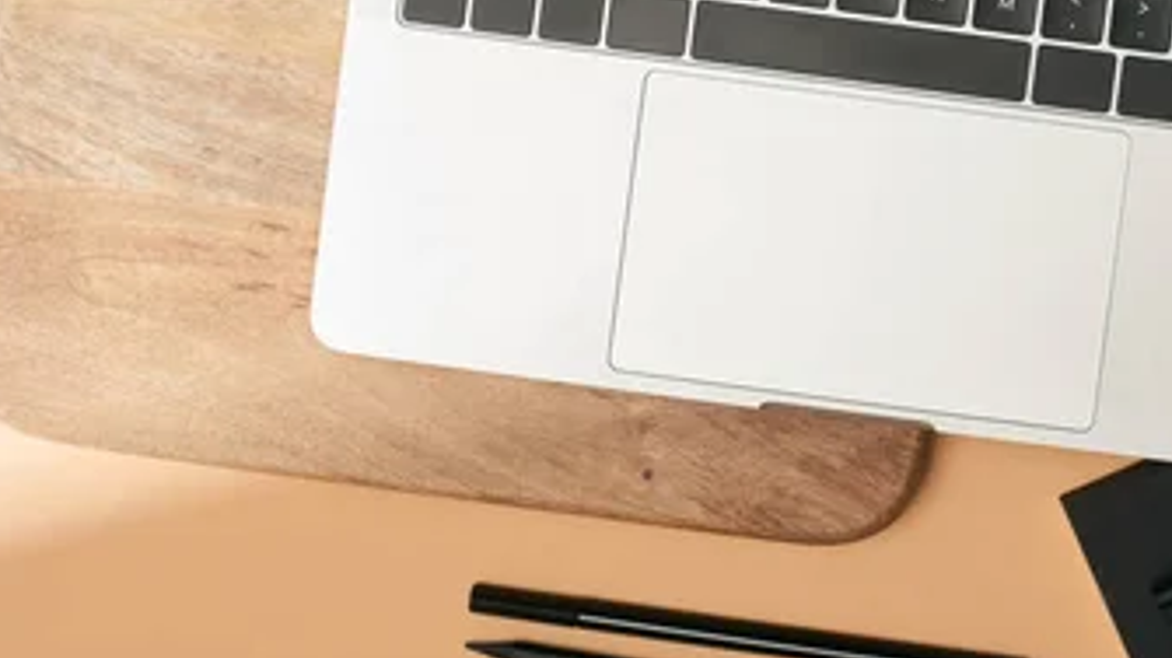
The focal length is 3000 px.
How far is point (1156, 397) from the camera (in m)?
0.85
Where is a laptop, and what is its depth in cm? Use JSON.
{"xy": [900, 26], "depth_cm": 83.4}
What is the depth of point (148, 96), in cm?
88.0
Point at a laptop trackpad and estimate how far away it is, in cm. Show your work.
Position in the image: (869, 250)
Edge pixels: (627, 218), (1110, 281)
Size in the image = √((1110 − 627)² + (281 − 218)²) = 487 px
Physical size ≈ 13.7 cm
Distance = focal length × physical size / size in the image = 3000 × 13.7 / 487 = 84.4 cm
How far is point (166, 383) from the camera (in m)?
0.88
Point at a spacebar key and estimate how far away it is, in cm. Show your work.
Position in the image: (862, 50)
Edge pixels: (697, 29), (1026, 71)
Size in the image = √((1026 − 697)² + (71 − 29)²) = 332 px
Physical size ≈ 9.2 cm
Distance = focal length × physical size / size in the image = 3000 × 9.2 / 332 = 83.1 cm
